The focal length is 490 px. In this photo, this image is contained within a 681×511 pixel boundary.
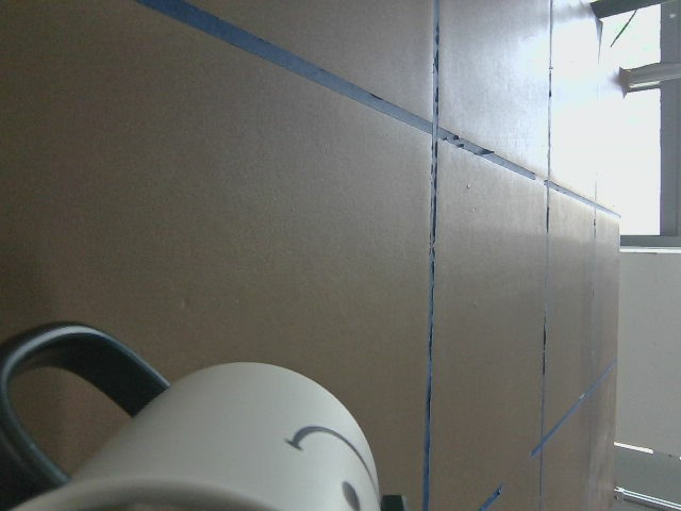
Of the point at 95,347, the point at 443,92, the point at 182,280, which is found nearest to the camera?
the point at 95,347

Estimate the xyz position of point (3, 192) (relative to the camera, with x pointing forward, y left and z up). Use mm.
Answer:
(177, 121, 24)

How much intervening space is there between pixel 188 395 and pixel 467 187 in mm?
402

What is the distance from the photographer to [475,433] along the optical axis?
51.9cm

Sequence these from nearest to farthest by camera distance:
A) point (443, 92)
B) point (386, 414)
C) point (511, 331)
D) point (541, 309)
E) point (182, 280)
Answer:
point (182, 280) → point (386, 414) → point (443, 92) → point (511, 331) → point (541, 309)

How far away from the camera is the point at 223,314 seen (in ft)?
0.845

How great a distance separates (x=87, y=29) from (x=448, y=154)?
30.8 centimetres

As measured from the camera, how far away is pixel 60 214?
192mm

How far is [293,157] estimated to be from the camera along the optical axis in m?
0.288

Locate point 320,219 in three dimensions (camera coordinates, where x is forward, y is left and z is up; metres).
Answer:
(0.311, 0.012, 0.024)

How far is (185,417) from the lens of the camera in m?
0.099

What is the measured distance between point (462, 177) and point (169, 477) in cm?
41.7

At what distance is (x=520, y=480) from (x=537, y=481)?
2.96 inches

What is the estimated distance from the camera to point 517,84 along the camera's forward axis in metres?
0.550

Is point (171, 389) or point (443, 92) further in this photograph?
point (443, 92)

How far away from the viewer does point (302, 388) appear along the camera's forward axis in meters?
0.127

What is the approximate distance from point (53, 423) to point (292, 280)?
0.141 metres

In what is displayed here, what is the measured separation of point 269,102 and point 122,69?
83 millimetres

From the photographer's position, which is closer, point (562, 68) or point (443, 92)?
point (443, 92)

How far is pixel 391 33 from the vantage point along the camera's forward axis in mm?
357

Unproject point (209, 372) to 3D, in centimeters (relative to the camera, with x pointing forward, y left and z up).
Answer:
(12.4, 3.3, -2.9)

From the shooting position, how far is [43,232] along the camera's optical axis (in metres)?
0.188
